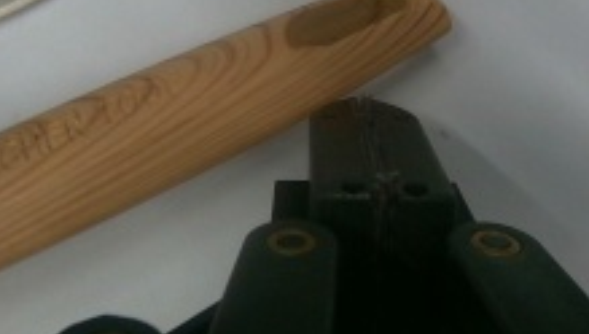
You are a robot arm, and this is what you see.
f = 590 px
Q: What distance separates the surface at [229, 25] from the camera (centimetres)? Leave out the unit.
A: 11.7
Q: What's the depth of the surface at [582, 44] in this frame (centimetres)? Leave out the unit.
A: 11.5
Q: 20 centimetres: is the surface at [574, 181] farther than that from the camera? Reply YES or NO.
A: NO.
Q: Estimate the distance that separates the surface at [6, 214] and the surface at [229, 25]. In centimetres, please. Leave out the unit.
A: 5.4
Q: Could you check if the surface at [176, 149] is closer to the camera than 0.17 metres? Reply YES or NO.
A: YES.
